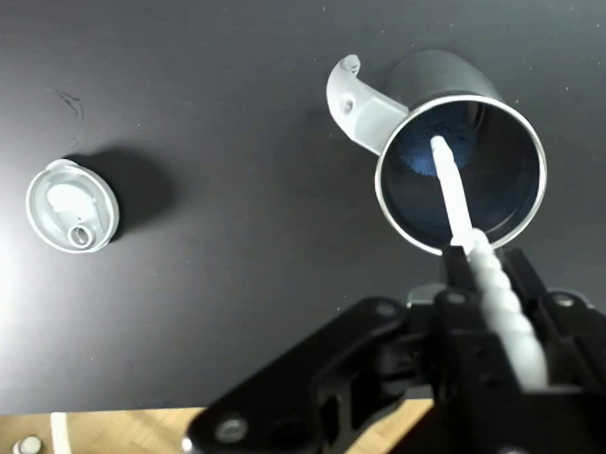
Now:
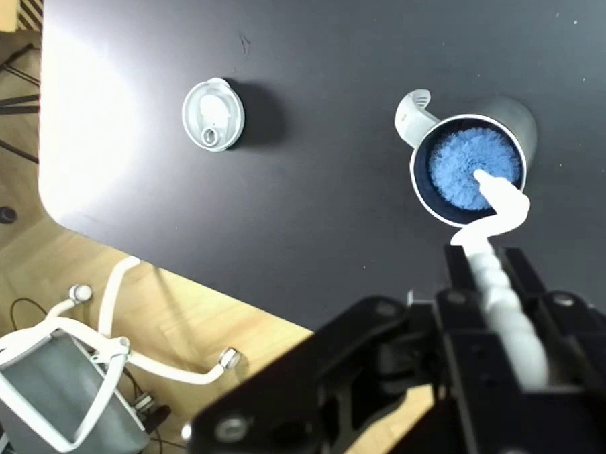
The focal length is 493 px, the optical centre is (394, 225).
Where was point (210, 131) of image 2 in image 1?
[78, 229]
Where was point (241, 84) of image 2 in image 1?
[92, 155]
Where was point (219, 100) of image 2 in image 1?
[72, 186]
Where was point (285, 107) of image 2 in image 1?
[161, 163]
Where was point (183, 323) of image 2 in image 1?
[159, 426]
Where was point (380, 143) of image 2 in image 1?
[297, 159]
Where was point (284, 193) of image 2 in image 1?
[206, 264]
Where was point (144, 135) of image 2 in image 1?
out of view
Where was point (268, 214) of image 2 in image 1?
[198, 296]
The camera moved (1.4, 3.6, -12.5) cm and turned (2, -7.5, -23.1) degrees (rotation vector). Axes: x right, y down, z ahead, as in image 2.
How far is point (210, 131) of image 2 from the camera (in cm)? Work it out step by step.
Match in image 1: (78, 229)
Lens distortion: small
Without the rotation = (78, 229) rotated by (-2, 7.5, 23.1) degrees = (180, 142)
Parallax in x = 180 - 210 = -30 px
Pixels from centre = 180 - 394 = -214 px
Depth = (focal length · move right - pixels from centre · move ahead) / parallax = (493 · 1.4 - (-214) · (-12.5)) / (-30) = (690.2 - 2675) / (-30) = -1984.8 / (-30) = 66.2 cm
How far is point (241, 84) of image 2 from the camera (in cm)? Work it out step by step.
Match in image 1: (92, 155)
Lens distortion: small
Without the rotation = (92, 155) rotated by (-2, 7.5, 23.1) degrees = (218, 83)
Parallax in x = 218 - 241 = -23 px
Pixels from centre = 218 - 394 = -176 px
Depth = (focal length · move right - pixels from centre · move ahead) / parallax = (493 · 1.4 - (-176) · (-12.5)) / (-23) = (690.2 - 2200) / (-23) = -1509.8 / (-23) = 65.6 cm
